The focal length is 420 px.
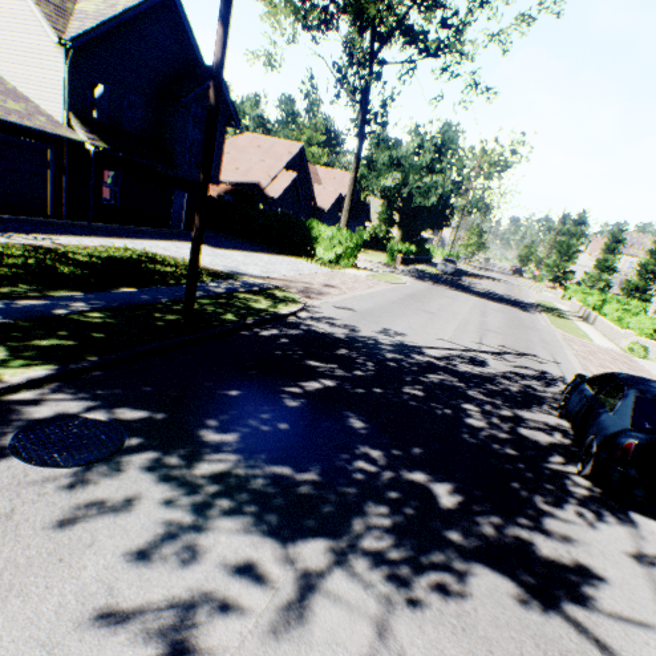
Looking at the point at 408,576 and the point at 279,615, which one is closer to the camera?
the point at 279,615

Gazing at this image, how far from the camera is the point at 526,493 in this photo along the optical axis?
5.99m

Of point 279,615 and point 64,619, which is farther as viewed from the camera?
point 279,615

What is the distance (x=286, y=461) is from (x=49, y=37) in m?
21.7

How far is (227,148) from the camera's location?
37.6 m

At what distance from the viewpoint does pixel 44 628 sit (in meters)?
2.75

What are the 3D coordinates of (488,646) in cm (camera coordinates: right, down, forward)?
(137, 272, 339)

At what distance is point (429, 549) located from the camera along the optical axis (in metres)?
4.38

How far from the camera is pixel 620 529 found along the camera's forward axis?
223 inches

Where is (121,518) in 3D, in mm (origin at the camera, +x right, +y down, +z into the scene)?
(-1942, 1803, 3845)

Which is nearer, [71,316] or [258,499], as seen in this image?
[258,499]

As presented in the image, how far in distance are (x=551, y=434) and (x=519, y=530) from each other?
157 inches

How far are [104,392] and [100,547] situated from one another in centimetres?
300

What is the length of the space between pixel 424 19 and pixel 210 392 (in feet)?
86.2

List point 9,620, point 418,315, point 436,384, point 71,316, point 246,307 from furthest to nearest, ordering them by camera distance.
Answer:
point 418,315 > point 246,307 > point 436,384 > point 71,316 > point 9,620

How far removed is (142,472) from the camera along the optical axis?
179 inches

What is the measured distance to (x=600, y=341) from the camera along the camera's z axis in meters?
22.6

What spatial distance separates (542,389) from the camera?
1140 cm

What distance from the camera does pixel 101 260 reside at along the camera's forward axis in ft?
45.1

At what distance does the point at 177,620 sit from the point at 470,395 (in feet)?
26.2

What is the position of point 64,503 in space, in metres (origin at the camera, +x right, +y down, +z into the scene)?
(-2.49, 1.67, 3.87)

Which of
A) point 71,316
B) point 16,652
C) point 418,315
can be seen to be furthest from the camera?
point 418,315

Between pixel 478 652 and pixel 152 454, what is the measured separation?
3878 millimetres
